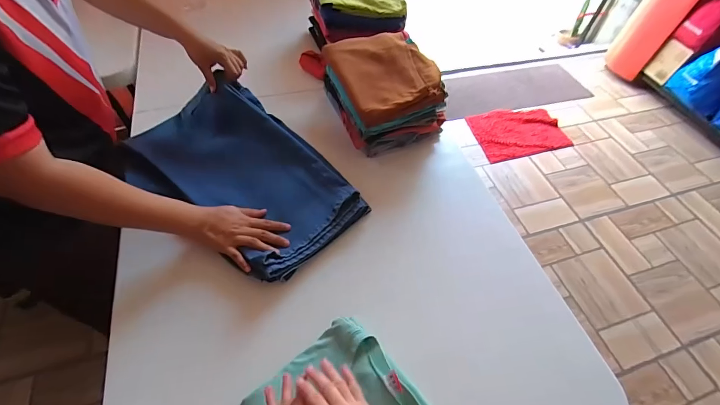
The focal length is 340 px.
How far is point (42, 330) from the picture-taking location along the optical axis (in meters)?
1.176

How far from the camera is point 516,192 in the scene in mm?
1694

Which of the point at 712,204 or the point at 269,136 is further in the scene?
the point at 712,204

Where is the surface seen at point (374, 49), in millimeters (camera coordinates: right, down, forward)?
(35, -359, 794)

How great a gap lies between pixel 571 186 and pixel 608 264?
44.1cm

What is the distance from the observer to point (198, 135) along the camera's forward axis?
742 millimetres

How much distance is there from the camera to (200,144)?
73.0 centimetres

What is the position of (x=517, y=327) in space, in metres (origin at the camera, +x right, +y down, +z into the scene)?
(0.291, 0.232, 0.625)

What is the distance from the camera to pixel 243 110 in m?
0.738

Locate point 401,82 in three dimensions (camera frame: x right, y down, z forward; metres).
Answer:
(0.091, -0.265, 0.742)

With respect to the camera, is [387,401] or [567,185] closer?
[387,401]

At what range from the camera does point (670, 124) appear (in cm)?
204.0

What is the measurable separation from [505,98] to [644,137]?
825 millimetres

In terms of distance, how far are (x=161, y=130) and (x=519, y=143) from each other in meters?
1.739

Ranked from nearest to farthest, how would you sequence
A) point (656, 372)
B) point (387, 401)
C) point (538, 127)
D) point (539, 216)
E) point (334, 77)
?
1. point (387, 401)
2. point (334, 77)
3. point (656, 372)
4. point (539, 216)
5. point (538, 127)

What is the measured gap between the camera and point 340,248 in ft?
2.253

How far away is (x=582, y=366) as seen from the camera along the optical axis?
0.554m

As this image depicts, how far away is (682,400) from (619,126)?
148.1 centimetres

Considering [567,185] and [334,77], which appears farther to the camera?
[567,185]

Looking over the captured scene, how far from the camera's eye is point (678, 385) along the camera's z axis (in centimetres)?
120.5

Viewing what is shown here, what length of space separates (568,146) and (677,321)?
96.5cm

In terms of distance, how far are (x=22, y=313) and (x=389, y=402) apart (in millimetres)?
1465

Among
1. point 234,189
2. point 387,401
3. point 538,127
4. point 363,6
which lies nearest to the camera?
point 387,401
